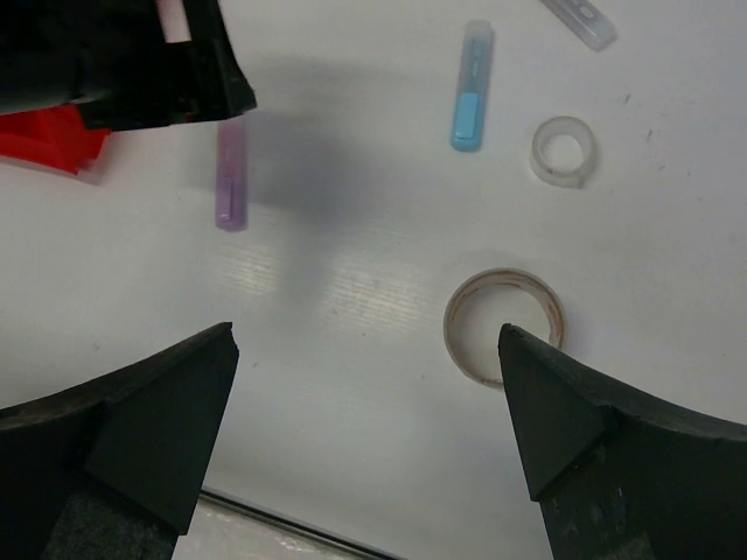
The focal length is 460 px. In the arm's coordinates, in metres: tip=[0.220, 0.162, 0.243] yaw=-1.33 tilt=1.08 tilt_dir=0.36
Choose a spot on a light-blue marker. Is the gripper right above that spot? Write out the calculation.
Light-blue marker: at (479, 34)
Going straight down, the gripper lands at: (439, 354)
Gap right in the picture ≈ 0.042 m
Gap up in the picture ≈ 0.279 m
Picture right, in the arm's axes = (cos(yaw), sin(yaw)) = (cos(-1.33), sin(-1.33)) = (0.238, -0.971)
Picture up, in the arm's axes = (-sin(yaw), cos(yaw)) = (0.971, 0.238)
Move = gap right · picture right + gap up · picture up = 0.042 · (0.238, -0.971) + 0.279 · (0.971, 0.238) = (0.281, 0.026) m
Goal = tip + move = (0.220, 0.162) + (0.281, 0.026) = (0.501, 0.188) m
Distance to move = √(0.281² + 0.026²) = 0.282 m
Lined up (within 0.02 m)? 0.282 ≥ 0.02, so no
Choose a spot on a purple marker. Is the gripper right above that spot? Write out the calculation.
Purple marker: at (231, 201)
Going straight down, the gripper lands at: (439, 354)
Gap right in the picture ≈ -0.183 m
Gap up in the picture ≈ 0.137 m
Picture right, in the arm's axes = (cos(yaw), sin(yaw)) = (cos(-1.33), sin(-1.33)) = (0.238, -0.971)
Picture up, in the arm's axes = (-sin(yaw), cos(yaw)) = (0.971, 0.238)
Move = gap right · picture right + gap up · picture up = -0.183 · (0.238, -0.971) + 0.137 · (0.971, 0.238) = (0.089, 0.210) m
Goal = tip + move = (0.220, 0.162) + (0.089, 0.210) = (0.309, 0.372) m
Distance to move = √(0.089² + 0.210²) = 0.228 m
Lined up (within 0.02 m)? 0.228 ≥ 0.02, so no
